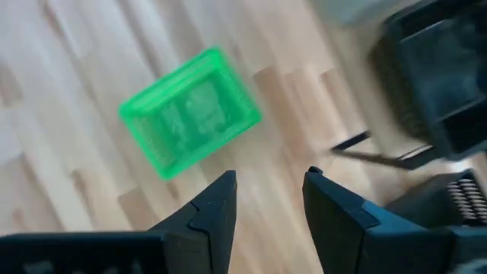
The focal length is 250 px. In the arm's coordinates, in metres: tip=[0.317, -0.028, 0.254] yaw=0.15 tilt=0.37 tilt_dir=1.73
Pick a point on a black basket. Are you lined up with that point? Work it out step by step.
Black basket: at (428, 54)
Going straight down, the gripper lands at: (254, 152)
Error right in the picture ≈ 0.152 m
Error up in the picture ≈ 0.096 m
Picture right, in the arm's axes = (cos(yaw), sin(yaw)) = (cos(0.15), sin(0.15)) = (0.989, 0.149)
Picture up, in the arm's axes = (-sin(yaw), cos(yaw)) = (-0.149, 0.989)
Move = error right * picture right + error up * picture up = 0.152 * (0.989, 0.149) + 0.096 * (-0.149, 0.989) = (0.136, 0.118) m
Target = tip + move = (0.317, -0.028) + (0.136, 0.118) = (0.453, 0.090) m
Distance to move = sqrt(0.136^2 + 0.118^2) = 0.180 m
Lined up (within 0.02 m)? 0.180 >= 0.02, so no
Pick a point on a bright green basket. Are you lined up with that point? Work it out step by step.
Bright green basket: at (195, 109)
Going straight down, the gripper lands at: (254, 152)
Error right in the picture ≈ -0.090 m
Error up in the picture ≈ 0.064 m
Picture right, in the arm's axes = (cos(yaw), sin(yaw)) = (cos(0.15), sin(0.15)) = (0.989, 0.149)
Picture up, in the arm's axes = (-sin(yaw), cos(yaw)) = (-0.149, 0.989)
Move = error right * picture right + error up * picture up = -0.090 * (0.989, 0.149) + 0.064 * (-0.149, 0.989) = (-0.099, 0.050) m
Target = tip + move = (0.317, -0.028) + (-0.099, 0.050) = (0.218, 0.022) m
Distance to move = sqrt((-0.099)^2 + 0.050^2) = 0.111 m
Lined up (within 0.02 m)? 0.111 >= 0.02, so no
